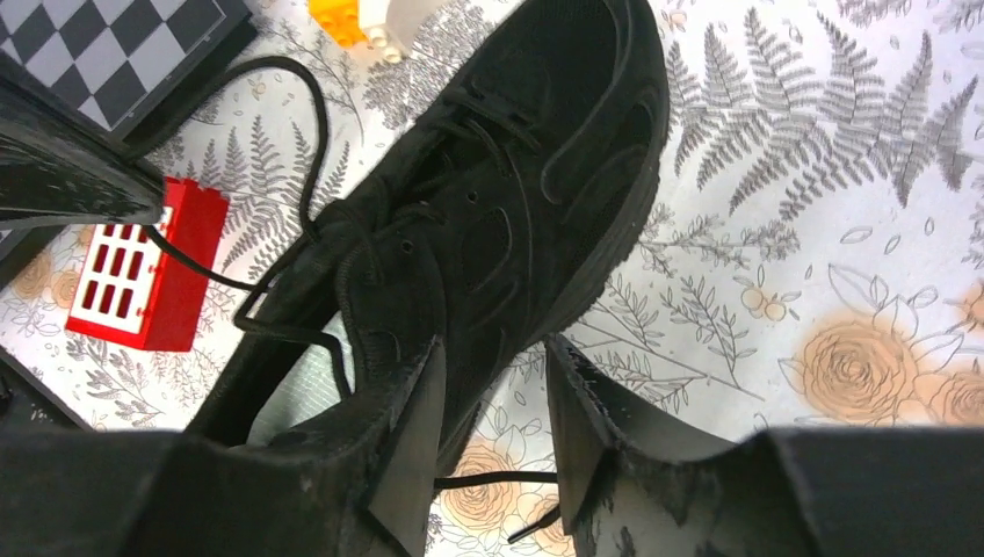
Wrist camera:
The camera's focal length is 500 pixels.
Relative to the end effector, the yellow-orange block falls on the left.
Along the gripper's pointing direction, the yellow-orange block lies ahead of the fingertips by 21.9 centimeters.
